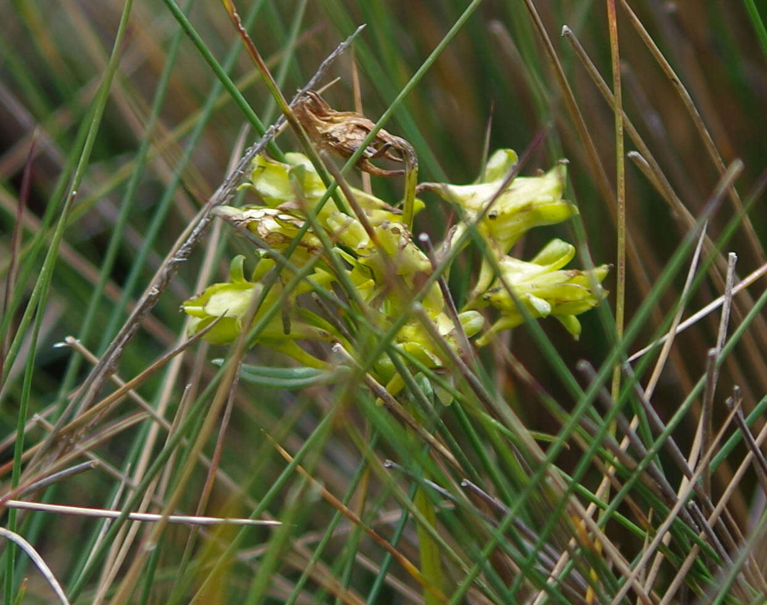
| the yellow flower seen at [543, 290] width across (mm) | 10 |
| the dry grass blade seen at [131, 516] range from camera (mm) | 153 |
